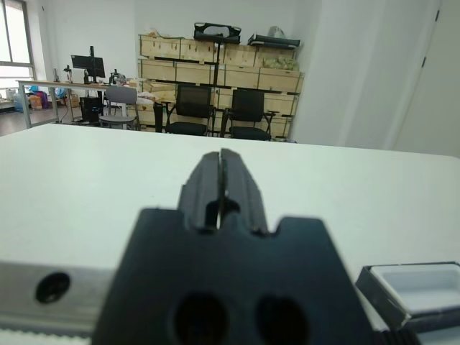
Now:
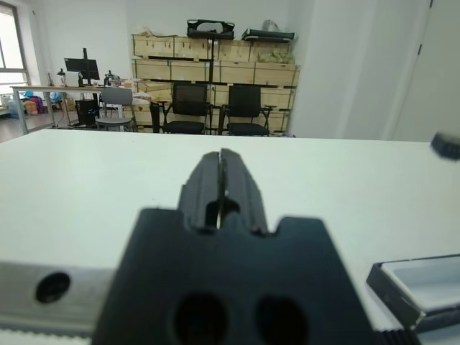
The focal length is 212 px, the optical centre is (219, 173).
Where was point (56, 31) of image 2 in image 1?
[64, 28]
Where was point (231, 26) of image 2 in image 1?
[238, 31]
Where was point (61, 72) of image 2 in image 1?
[67, 68]
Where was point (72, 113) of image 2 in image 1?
[76, 109]
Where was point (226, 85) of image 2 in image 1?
[230, 88]
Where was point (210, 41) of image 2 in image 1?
[216, 44]
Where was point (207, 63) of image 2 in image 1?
[212, 66]
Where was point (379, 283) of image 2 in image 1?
[367, 285]
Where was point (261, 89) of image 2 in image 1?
[265, 94]
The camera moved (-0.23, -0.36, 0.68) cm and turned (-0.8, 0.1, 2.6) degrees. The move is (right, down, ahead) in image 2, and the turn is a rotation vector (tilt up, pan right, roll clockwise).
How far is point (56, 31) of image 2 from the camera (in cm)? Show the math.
In image 1: (64, 28)
Lens distortion: too large to triangulate
Estimated depth ≈ 347.0 cm
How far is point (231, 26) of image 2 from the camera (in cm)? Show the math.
In image 1: (238, 31)
Lens distortion: small
With the camera's turn undone = (238, 31) rotated by (0.8, -0.1, -2.6) degrees = (231, 26)
Disparity in x = 231 - 231 = 0 px, too small to triangulate
Estimated depth ≈ 289.2 cm
